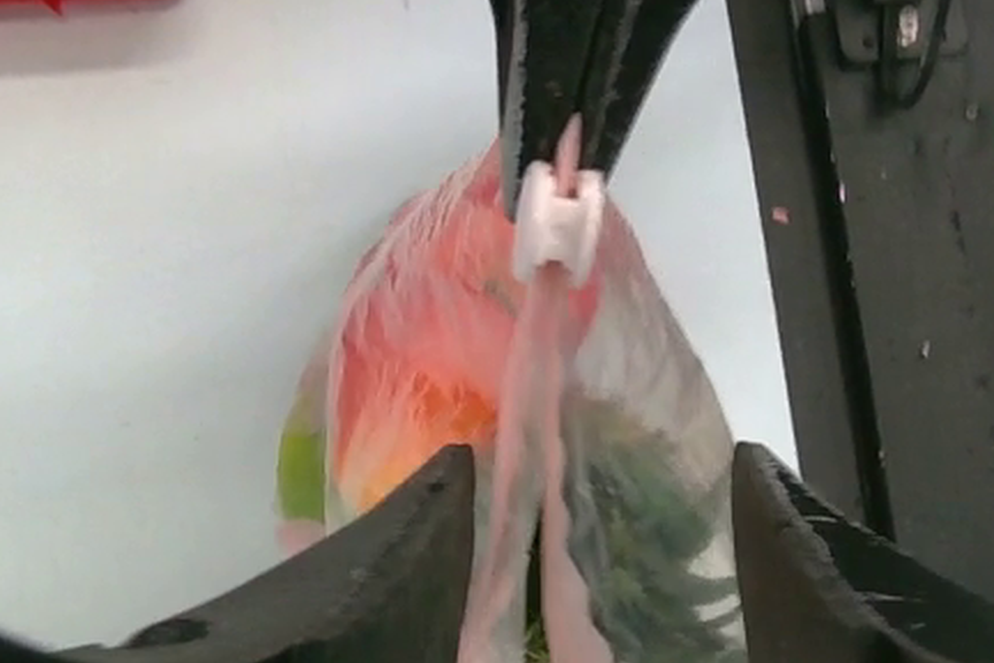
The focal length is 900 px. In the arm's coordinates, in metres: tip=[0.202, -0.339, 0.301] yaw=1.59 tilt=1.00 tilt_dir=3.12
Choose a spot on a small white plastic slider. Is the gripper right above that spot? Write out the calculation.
Small white plastic slider: at (555, 229)
Spot straight below the gripper: (571, 467)
Gap right in the image ≈ -0.007 m
Gap up in the image ≈ 0.031 m
Image right, in the arm's axes = (cos(yaw), sin(yaw)) = (cos(1.59), sin(1.59)) = (-0.019, 1.000)
Image up, in the arm's axes = (-sin(yaw), cos(yaw)) = (-1.000, -0.019)
Move = gap right × image right + gap up × image up = -0.007 × (-0.019, 1.000) + 0.031 × (-1.000, -0.019) = (-0.031, -0.008) m
New position = tip + move = (0.202, -0.339) + (-0.031, -0.008) = (0.171, -0.347) m
Distance to move = √((-0.031)² + (-0.008)²) = 0.032 m
Lined up (within 0.02 m)? 0.032 ≥ 0.02, so no
